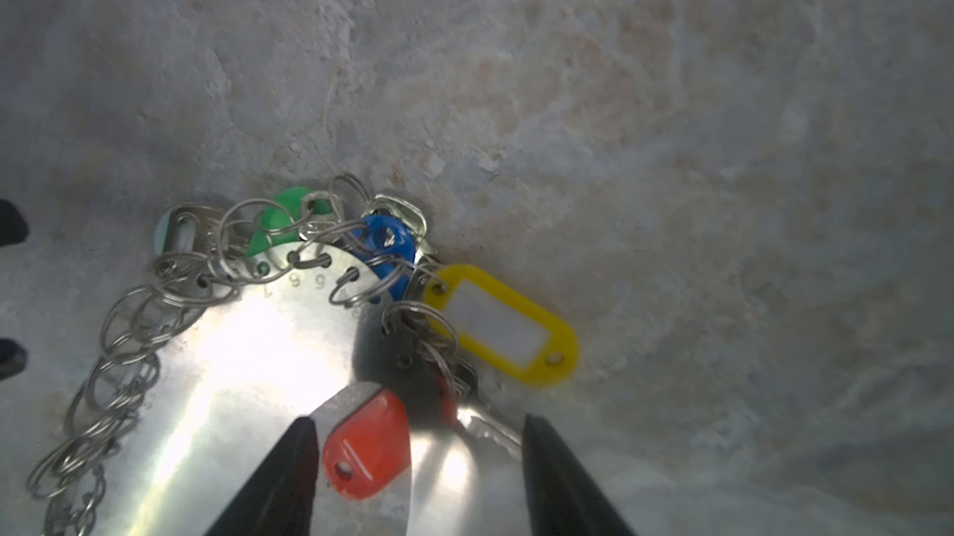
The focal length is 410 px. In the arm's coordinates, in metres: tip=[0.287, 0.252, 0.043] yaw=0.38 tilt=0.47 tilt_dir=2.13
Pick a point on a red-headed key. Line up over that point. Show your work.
Red-headed key: at (367, 442)
Going straight down, the gripper lands at: (423, 384)
Gap right in the image ≈ -0.017 m
Gap up in the image ≈ -0.016 m
Image right, in the arm's axes = (cos(yaw), sin(yaw)) = (cos(0.38), sin(0.38)) = (0.929, 0.371)
Image up, in the arm's axes = (-sin(yaw), cos(yaw)) = (-0.371, 0.929)
Move = gap right × image right + gap up × image up = -0.017 × (0.929, 0.371) + (-0.016) × (-0.371, 0.929) = (-0.010, -0.021) m
New position = tip + move = (0.287, 0.252) + (-0.010, -0.021) = (0.277, 0.231) m
Length of the move = √((-0.010)² + (-0.021)²) = 0.023 m
Lined up already (within 0.02 m)? 0.023 ≥ 0.02, so no
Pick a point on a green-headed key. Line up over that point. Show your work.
Green-headed key: at (280, 217)
Going straight down, the gripper lands at: (423, 384)
Gap right in the image ≈ -0.044 m
Gap up in the image ≈ 0.048 m
Image right, in the arm's axes = (cos(yaw), sin(yaw)) = (cos(0.38), sin(0.38)) = (0.929, 0.371)
Image up, in the arm's axes = (-sin(yaw), cos(yaw)) = (-0.371, 0.929)
Move = gap right × image right + gap up × image up = -0.044 × (0.929, 0.371) + 0.048 × (-0.371, 0.929) = (-0.059, 0.028) m
New position = tip + move = (0.287, 0.252) + (-0.059, 0.028) = (0.228, 0.280) m
Length of the move = √((-0.059)² + 0.028²) = 0.065 m
Lined up already (within 0.02 m)? 0.065 ≥ 0.02, so no
